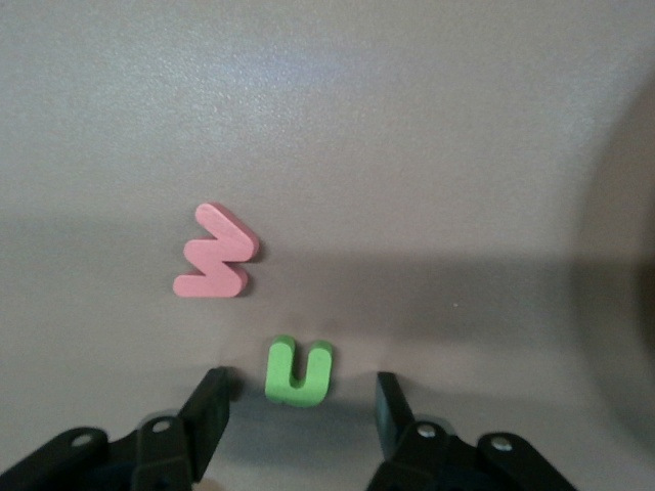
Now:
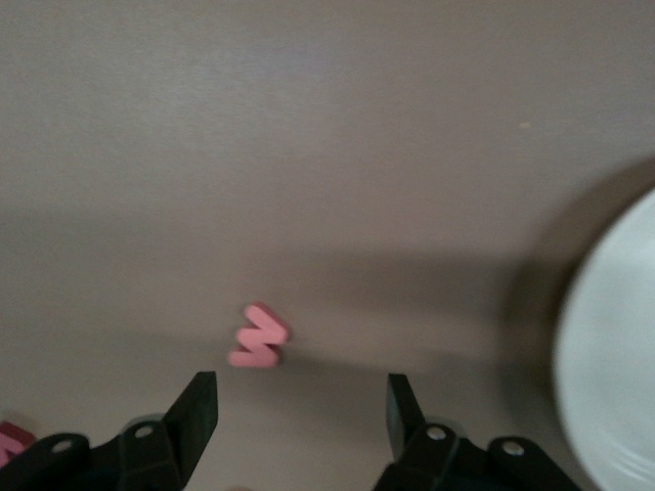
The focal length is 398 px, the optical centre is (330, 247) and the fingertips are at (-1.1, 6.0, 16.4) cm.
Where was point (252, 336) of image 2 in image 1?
[206, 250]
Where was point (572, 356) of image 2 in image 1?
out of view
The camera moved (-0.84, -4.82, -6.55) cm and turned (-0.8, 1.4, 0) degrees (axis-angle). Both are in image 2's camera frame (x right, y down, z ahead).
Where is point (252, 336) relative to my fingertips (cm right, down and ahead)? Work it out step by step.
Same point in image 1: (206, 250)
Lens distortion: small
Without the rotation = (206, 250) rotated by (0.8, -1.4, 0) degrees = (195, 244)
Shift in y = 244 - 336 = -92 px
Pixels from centre = 244 - 247 = -3 px
Depth = (focal length * move down - pixels from centre * move ahead) / shift = (398 * (-4.82) - (-3) * (-6.55)) / (-92) = (-1918.36 - 19.65) / (-92) = -1938.01 / (-92) = 21.1 cm
Right of the camera = (x - centre x) * depth / focal length = (252 - 330) * 21.1 / 398 = -4.1 cm
Down from the camera = (y - centre y) * depth / focal length = (336 - 247) * 21.1 / 398 = 4.7 cm
Offset = (right, down, depth) - fingertips = (-4.1, 4.7, 21.1) - (-1.1, 6.0, 16.4) = (-3.0, -1.3, 4.7) cm
Between the fingers? no
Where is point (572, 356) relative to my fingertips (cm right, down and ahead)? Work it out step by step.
Same point in image 1: out of view, so can't triangulate
Estimated depth ~ 19.2 cm
Right of the camera ~ 11.9 cm
Down from the camera ~ 5.4 cm
Offset = (right, down, depth) - fingertips = (11.9, 5.4, 19.2) - (-1.1, 6.0, 16.4) = (13.0, -0.6, 2.8) cm
Between the fingers? no
